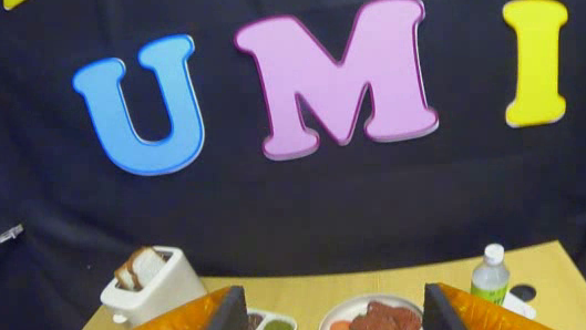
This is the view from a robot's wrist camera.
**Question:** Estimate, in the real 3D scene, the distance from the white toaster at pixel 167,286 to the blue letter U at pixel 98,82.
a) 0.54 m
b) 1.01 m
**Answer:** a

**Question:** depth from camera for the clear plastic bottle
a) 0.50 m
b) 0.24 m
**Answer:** a

